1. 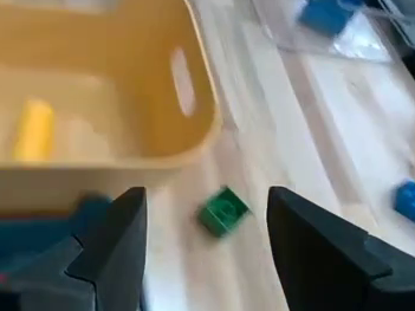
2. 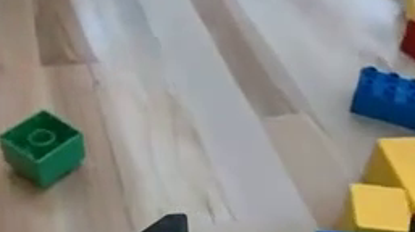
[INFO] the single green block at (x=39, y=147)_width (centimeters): 3.9
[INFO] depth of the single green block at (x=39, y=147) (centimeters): 27.9
